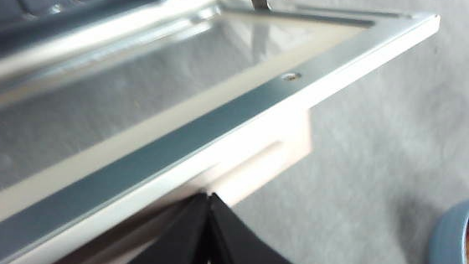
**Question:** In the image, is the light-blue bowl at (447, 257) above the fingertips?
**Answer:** No.

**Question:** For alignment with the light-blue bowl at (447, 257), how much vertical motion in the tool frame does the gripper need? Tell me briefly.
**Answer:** Moving 14.7 cm down aligns it.

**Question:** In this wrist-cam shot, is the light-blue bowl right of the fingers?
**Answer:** yes

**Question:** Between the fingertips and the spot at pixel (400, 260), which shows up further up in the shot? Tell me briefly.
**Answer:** In the shot, the fingertips appear further up.

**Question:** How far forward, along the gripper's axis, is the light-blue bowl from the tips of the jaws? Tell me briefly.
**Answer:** Looks like 16.2 cm.

